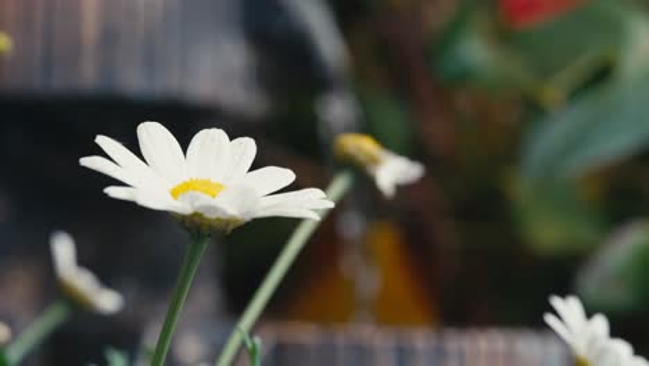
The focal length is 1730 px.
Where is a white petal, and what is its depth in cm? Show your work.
Pixel: (149, 198)
Endpoints: (104, 189), (190, 210)
Size in the image = √((190 - 104)² + (210 - 189)²) = 89 px
True size ≈ 1.4 cm
Distance from the camera = focal length × true size / size in the image = 1730 × 1.4 / 89 = 27.2 cm
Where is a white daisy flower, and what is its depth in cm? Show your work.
Pixel: (203, 180)
Endpoints: (83, 158), (333, 205)
Size in the image = √((333 - 83)² + (205 - 158)²) = 254 px
True size ≈ 4.2 cm
Distance from the camera = focal length × true size / size in the image = 1730 × 4.2 / 254 = 28.6 cm
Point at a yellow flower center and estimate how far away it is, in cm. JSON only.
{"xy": [197, 187], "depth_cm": 28.8}
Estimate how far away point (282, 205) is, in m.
0.28
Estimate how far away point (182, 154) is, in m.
0.30
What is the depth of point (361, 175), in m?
0.42
